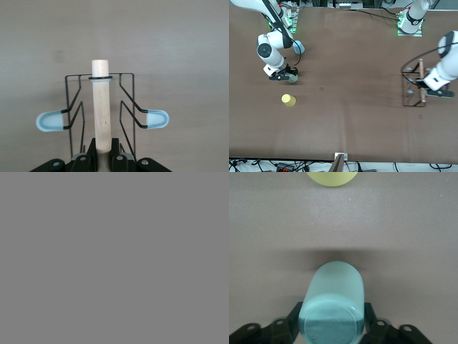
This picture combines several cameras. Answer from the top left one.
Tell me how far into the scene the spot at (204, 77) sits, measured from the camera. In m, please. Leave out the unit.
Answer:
0.385
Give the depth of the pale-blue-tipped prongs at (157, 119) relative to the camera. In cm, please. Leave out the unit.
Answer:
15.4
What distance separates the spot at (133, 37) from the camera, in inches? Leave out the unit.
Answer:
14.7
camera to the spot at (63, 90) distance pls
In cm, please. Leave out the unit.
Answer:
38.1
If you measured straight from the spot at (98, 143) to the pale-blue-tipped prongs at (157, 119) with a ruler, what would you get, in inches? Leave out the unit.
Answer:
2.6
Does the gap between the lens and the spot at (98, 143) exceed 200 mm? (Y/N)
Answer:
N
